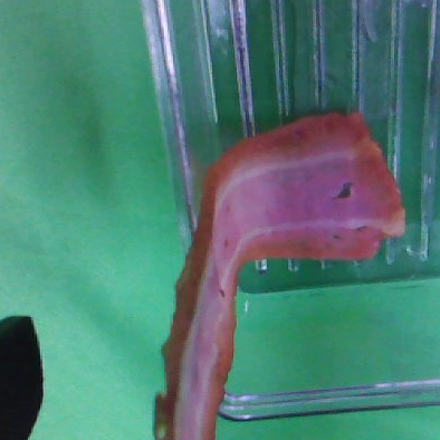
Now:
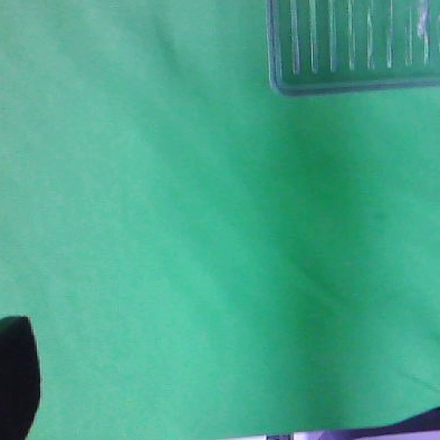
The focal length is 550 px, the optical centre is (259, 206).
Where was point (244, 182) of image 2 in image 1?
hidden
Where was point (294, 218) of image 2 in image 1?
out of view
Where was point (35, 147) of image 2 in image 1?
out of view
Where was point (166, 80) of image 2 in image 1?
[39, 299]
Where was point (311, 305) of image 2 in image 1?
out of view
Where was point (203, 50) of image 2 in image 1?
[97, 253]
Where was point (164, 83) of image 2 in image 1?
[35, 303]
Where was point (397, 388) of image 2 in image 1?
out of view
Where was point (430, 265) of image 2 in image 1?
out of view
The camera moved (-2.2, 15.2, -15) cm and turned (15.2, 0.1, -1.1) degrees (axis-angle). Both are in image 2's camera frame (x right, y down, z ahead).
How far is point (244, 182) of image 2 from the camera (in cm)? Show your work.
Match in image 1: hidden, so can't triangulate
Depth by eye ≈ 33.4 cm
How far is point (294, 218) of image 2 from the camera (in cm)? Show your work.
Match in image 1: out of view, so can't triangulate
Depth by eye ≈ 33.9 cm
